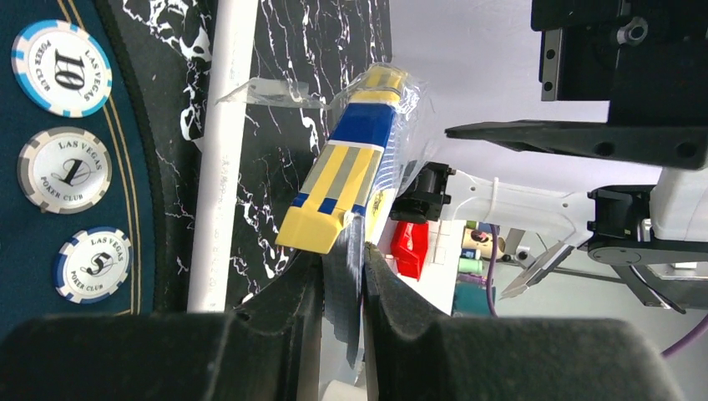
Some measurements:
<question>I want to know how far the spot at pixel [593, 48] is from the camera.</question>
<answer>0.219 m</answer>
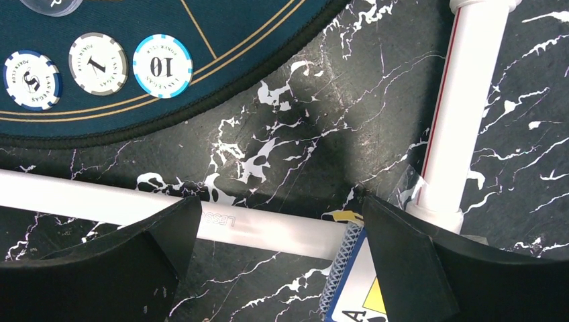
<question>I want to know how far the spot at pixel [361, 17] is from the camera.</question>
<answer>0.181 m</answer>
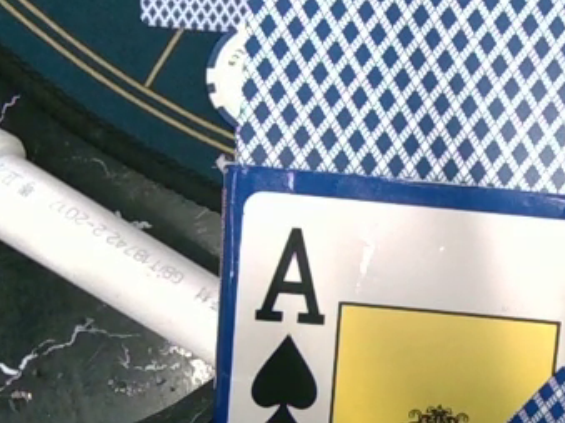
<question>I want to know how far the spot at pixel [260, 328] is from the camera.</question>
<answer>0.102 m</answer>
